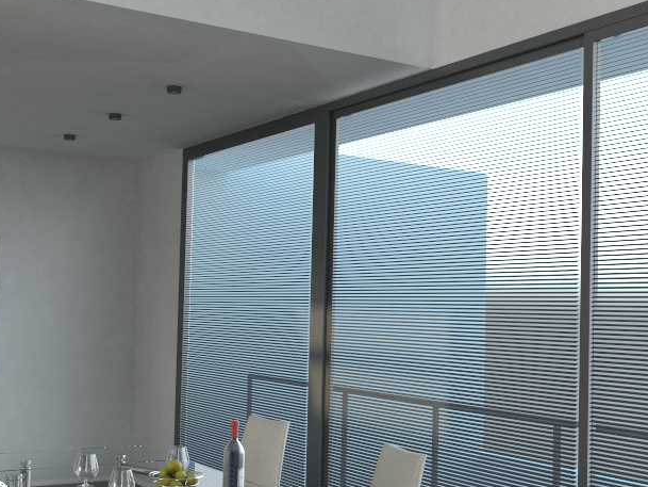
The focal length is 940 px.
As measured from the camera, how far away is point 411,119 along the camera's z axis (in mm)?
4969

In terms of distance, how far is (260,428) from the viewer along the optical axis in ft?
14.4

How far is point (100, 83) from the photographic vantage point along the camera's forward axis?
524cm

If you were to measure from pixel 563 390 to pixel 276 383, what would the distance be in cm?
240

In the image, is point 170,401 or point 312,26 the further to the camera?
point 170,401

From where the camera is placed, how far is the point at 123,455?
4571mm

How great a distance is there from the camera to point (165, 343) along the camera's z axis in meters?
7.38

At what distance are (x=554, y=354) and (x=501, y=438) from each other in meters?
0.49

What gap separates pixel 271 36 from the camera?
4.30 meters

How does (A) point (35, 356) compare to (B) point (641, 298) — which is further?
(A) point (35, 356)

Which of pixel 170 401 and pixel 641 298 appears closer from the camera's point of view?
pixel 641 298

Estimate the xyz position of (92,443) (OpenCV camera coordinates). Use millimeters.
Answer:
(-1922, 1658, 7710)

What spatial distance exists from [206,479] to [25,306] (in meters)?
3.98

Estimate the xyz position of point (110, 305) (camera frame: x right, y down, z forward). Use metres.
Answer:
(-1.80, 0.52, 7.86)

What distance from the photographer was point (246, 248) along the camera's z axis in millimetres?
6384

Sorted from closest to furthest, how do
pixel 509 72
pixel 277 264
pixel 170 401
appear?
pixel 509 72 → pixel 277 264 → pixel 170 401

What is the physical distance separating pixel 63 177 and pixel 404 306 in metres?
3.88

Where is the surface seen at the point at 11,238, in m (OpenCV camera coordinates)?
(-2.49, -0.04, 7.44)

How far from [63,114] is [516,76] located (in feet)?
10.2

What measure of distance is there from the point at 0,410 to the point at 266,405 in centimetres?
255

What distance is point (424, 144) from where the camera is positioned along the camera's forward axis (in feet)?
16.0

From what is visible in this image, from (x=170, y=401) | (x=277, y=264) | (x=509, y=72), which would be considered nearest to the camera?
(x=509, y=72)

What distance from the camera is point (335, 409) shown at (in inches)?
211
